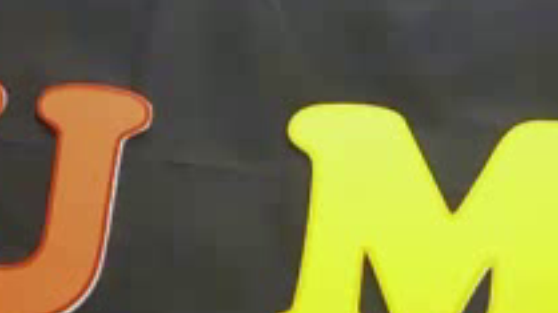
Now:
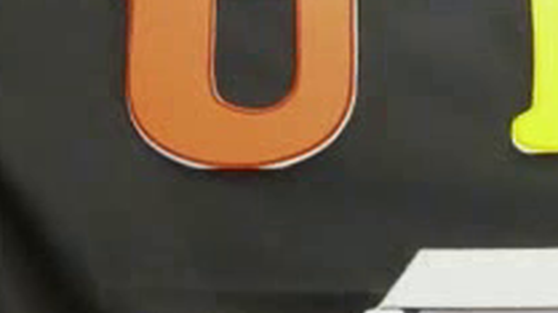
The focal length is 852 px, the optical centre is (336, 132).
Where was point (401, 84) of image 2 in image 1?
[154, 261]
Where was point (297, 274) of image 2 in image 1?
out of view
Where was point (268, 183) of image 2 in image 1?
out of view
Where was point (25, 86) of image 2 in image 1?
out of view
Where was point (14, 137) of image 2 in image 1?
out of view
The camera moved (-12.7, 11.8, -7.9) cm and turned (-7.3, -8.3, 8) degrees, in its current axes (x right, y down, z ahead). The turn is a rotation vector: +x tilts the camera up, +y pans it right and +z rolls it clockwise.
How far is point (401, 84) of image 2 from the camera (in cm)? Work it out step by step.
In image 1: (154, 261)
Lens distortion: too large to triangulate
Estimated depth ≈ 95.7 cm
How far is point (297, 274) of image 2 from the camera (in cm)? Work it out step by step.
In image 1: out of view, so can't triangulate
Estimated depth ≈ 94.9 cm
